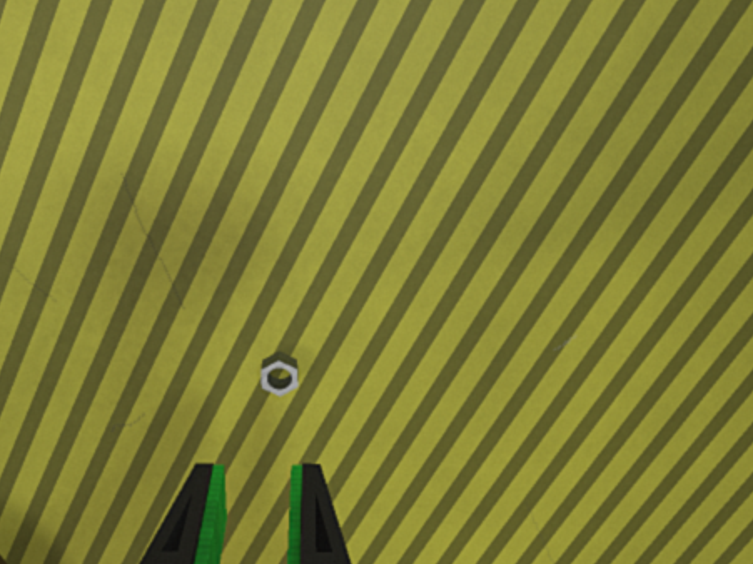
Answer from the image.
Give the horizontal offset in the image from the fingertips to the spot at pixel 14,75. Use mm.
Left: 60 mm
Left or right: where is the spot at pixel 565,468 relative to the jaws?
Right
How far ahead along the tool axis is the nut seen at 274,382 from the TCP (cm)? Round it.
6 cm
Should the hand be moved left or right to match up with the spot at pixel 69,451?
Left
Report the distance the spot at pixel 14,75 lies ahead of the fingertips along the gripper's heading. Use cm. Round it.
6 cm
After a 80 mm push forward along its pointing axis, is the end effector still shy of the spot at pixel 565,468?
No
